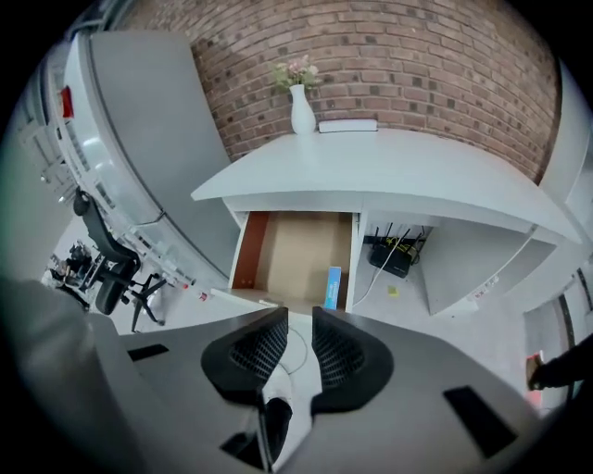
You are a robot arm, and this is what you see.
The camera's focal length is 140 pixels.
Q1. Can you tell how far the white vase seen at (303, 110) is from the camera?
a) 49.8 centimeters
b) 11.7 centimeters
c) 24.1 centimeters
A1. a) 49.8 centimeters

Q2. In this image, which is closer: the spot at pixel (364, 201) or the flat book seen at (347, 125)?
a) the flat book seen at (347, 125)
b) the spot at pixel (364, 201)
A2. b) the spot at pixel (364, 201)

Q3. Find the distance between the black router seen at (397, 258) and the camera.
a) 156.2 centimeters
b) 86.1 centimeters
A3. b) 86.1 centimeters

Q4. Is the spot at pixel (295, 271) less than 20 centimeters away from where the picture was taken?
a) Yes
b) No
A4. b) No

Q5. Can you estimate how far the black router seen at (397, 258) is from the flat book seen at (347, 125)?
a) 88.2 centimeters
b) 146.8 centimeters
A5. a) 88.2 centimeters

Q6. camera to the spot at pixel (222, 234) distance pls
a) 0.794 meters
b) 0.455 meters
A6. a) 0.794 meters

